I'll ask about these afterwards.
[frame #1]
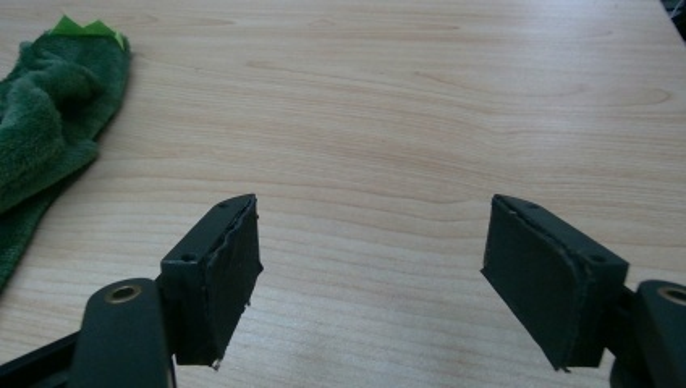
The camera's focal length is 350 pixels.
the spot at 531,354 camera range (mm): 122
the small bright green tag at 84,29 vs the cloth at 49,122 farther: small bright green tag
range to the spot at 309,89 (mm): 222
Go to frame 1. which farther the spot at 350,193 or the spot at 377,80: spot at 377,80
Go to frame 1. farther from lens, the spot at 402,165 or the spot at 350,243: spot at 402,165
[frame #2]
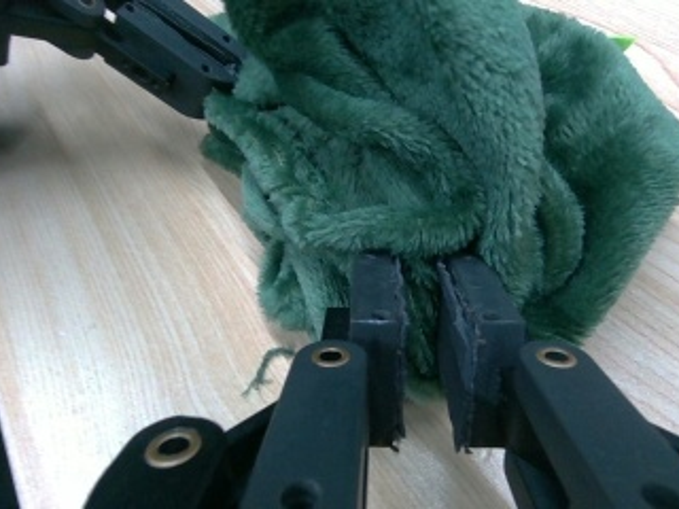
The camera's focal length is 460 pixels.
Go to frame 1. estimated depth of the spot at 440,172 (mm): 173
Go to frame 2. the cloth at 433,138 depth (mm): 95
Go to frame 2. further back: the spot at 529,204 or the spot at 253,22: spot at 253,22
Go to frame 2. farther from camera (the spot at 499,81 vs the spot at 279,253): spot at 279,253
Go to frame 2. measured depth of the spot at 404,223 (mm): 95
